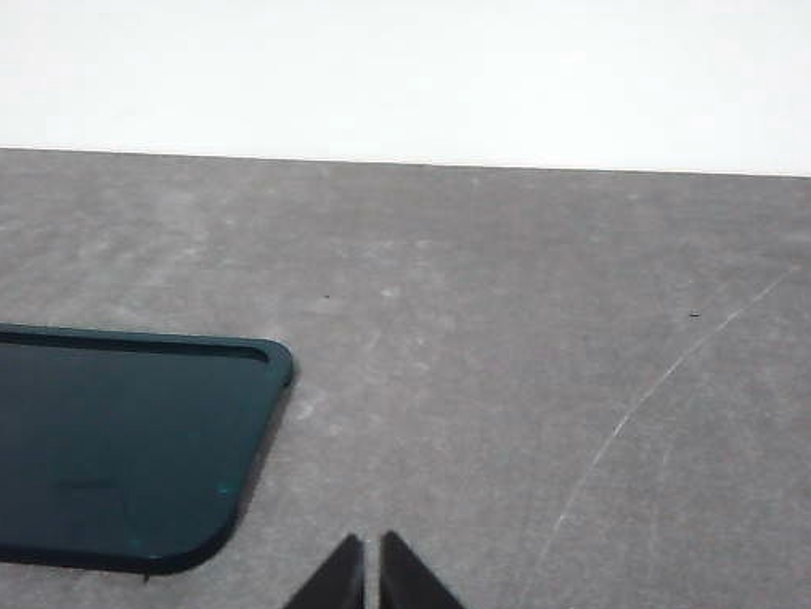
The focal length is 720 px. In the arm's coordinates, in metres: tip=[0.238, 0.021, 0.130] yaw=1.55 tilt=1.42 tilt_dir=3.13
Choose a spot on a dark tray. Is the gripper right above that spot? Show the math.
Dark tray: pixel (36, 444)
Going straight down, the gripper lands: below the picture
Offset right in the picture ≈ -0.156 m
Offset up in the picture ≈ 0.180 m
Picture right, in the arm's axes = (cos(yaw), sin(yaw)) = (cos(1.55), sin(1.55)) = (0.021, 1.000)
Picture up, in the arm's axes = (-sin(yaw), cos(yaw)) = (-1.000, 0.021)
Move = offset right × picture right + offset up × picture up = -0.156 × (0.021, 1.000) + 0.180 × (-1.000, 0.021) = (-0.183, -0.152) m
Goal = tip + move = (0.238, 0.021) + (-0.183, -0.152) = (0.055, -0.131) m
Distance to move = √((-0.183)² + (-0.152)²) = 0.238 m
Lined up (within 0.02 m)? 0.238 ≥ 0.02, so no
